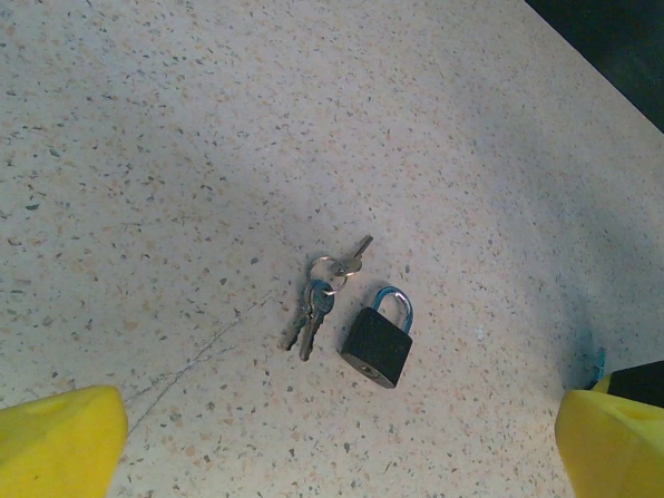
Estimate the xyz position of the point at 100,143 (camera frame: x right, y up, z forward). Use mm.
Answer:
(-102, 47, 191)

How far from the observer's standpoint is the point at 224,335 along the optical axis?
18.9cm

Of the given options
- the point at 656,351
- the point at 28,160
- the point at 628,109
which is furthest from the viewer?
the point at 628,109

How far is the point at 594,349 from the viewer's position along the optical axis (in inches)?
12.84

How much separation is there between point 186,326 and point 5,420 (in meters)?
0.108

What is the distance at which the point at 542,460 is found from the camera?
0.259m

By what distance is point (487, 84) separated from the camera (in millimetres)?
381

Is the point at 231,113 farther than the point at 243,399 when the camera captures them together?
Yes

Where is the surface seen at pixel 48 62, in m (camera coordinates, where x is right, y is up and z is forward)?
(-0.125, 0.082, 0.191)

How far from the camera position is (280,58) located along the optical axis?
264mm

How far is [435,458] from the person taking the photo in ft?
0.726

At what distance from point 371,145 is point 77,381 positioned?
204 millimetres

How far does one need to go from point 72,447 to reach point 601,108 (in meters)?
0.585

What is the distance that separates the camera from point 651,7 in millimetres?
469

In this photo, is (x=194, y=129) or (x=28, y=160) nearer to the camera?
(x=28, y=160)

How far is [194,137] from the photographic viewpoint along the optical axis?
0.215 m

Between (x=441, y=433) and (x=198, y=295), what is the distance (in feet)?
0.478

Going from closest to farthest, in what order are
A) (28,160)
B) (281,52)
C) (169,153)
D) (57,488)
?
(57,488) → (28,160) → (169,153) → (281,52)

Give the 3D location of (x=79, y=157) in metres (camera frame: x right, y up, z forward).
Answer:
(-0.107, 0.039, 0.184)

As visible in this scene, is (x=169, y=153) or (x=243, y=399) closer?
(x=243, y=399)

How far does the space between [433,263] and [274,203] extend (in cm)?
10.8

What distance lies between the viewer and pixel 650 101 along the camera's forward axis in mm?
551

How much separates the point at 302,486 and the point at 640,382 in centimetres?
20.3
